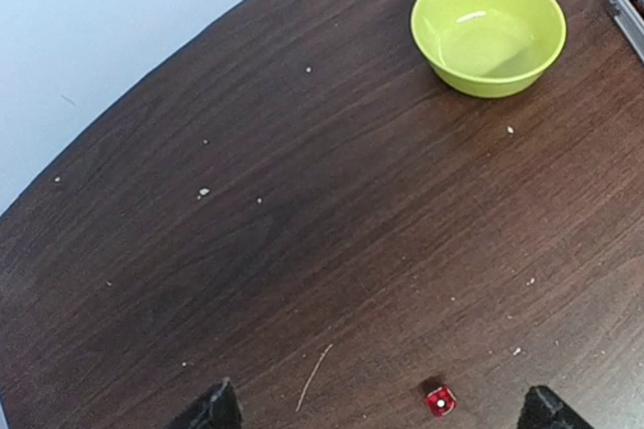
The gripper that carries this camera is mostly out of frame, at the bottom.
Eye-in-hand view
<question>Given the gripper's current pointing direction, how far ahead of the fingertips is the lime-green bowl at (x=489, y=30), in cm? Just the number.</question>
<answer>29.4</answer>
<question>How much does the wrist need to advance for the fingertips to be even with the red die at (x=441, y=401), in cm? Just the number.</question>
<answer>11.0</answer>
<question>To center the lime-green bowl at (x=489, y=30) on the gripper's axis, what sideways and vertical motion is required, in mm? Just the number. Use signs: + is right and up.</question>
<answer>(+91, +71)</answer>
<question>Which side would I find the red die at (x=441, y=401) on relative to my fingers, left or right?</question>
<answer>right</answer>
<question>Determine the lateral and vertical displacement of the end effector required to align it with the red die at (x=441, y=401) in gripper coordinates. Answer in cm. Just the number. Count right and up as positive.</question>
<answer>(+4.1, -13.9)</answer>
